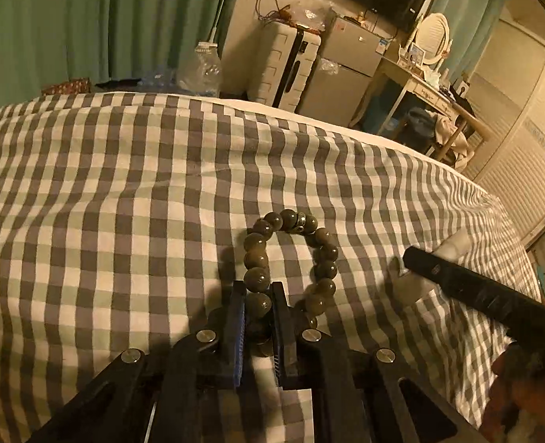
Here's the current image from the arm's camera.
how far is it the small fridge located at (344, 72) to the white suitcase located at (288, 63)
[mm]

343

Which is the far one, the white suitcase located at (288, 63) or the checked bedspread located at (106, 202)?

white suitcase

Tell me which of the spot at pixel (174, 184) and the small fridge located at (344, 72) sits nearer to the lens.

spot at pixel (174, 184)

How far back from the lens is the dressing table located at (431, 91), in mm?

1223

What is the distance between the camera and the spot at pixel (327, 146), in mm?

176

